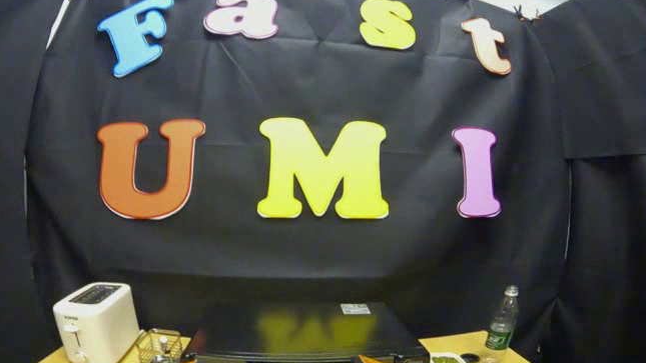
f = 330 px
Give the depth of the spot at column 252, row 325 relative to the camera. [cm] 41.6 cm
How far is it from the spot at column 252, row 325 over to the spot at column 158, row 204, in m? 0.488 m
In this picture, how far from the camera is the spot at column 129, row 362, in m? 0.473 m
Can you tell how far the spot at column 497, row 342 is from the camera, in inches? 20.3 in
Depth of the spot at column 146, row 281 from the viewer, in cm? 68.5 cm
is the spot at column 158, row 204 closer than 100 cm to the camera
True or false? true
